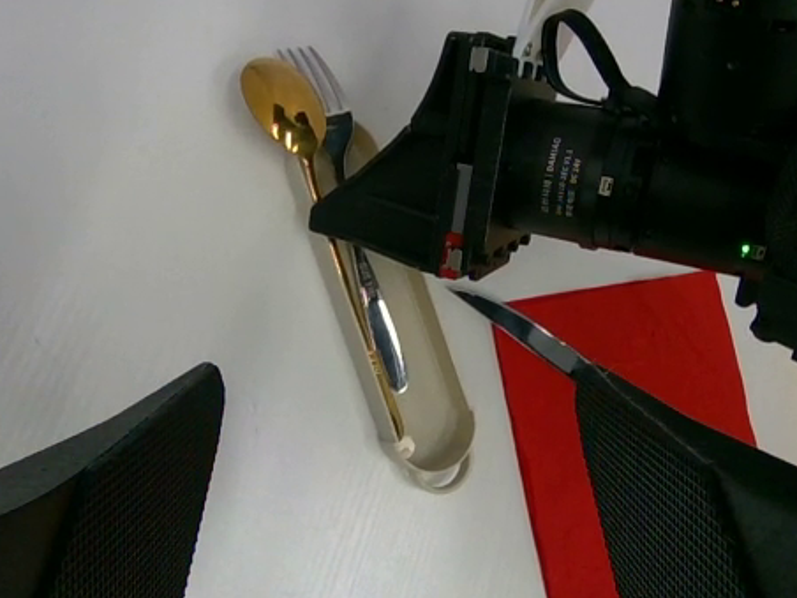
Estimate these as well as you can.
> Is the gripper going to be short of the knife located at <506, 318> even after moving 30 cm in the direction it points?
No
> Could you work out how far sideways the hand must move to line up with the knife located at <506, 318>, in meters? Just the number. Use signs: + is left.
-0.060
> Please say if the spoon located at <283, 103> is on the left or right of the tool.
left
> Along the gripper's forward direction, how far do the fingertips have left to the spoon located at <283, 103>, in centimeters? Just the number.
21.9
